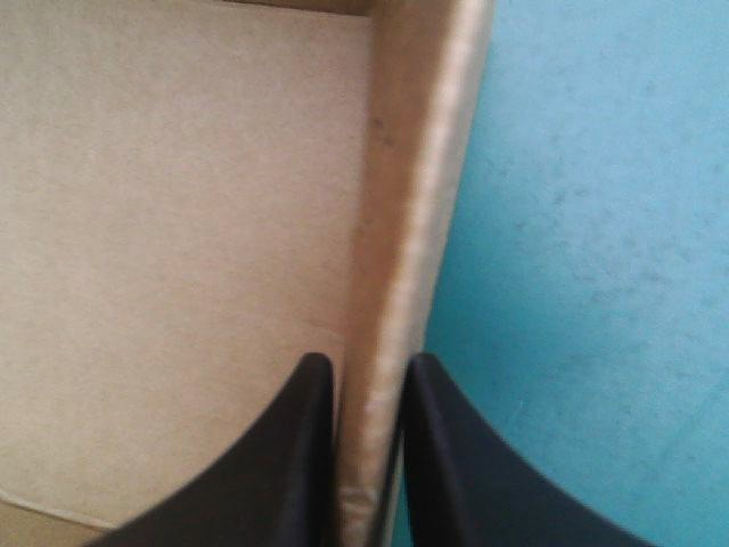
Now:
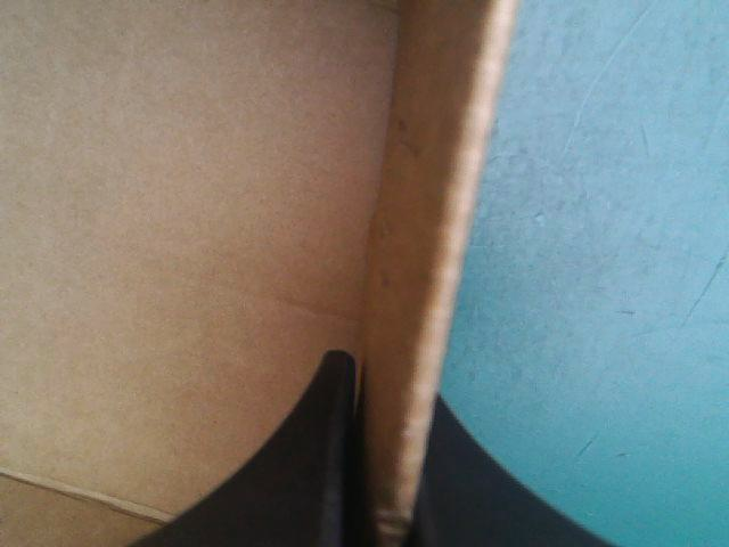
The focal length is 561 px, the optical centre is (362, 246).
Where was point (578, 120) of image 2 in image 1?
hidden
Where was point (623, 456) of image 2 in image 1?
out of view
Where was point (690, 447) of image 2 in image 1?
out of view
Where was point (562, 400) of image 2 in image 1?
out of view
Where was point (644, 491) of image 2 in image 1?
out of view
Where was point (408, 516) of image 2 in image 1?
on the gripper
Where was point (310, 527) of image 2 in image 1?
on the gripper
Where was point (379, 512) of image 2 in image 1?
on the gripper
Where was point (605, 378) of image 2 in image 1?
out of view
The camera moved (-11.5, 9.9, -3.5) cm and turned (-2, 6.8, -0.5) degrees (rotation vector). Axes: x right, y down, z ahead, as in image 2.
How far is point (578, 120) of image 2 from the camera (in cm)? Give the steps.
In image 1: hidden, so can't triangulate
Depth by eye ~ 21.2 cm
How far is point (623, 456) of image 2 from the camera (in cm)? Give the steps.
In image 1: out of view, so can't triangulate
Depth by eye ~ 22.3 cm
